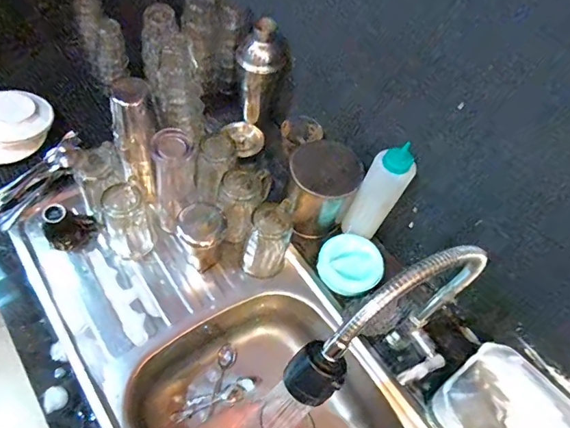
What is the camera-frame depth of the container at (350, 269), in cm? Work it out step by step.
Edges: (315, 265), (384, 265)
Real span across the line of sight ≈ 11.2 cm
Span in the image = 384 - 315 = 69 px
Focal length ≈ 420 px
Distance = focal length × real span / span in the image = 420 × 11.2 / 69 = 68.2 cm
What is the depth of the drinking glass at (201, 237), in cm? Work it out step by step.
Edges: (201, 202), (201, 272)
Real span across the line of sight ≈ 11.2 cm
Span in the image = 272 - 202 = 70 px
Distance = focal length × real span / span in the image = 420 × 11.2 / 70 = 67.2 cm
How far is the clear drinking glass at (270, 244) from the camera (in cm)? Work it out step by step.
Edges: (285, 199), (262, 279)
Real span across the line of sight ≈ 13.2 cm
Span in the image = √((285 - 262)² + (279 - 199)²) = 83 px
Distance = focal length × real span / span in the image = 420 × 13.2 / 83 = 66.8 cm
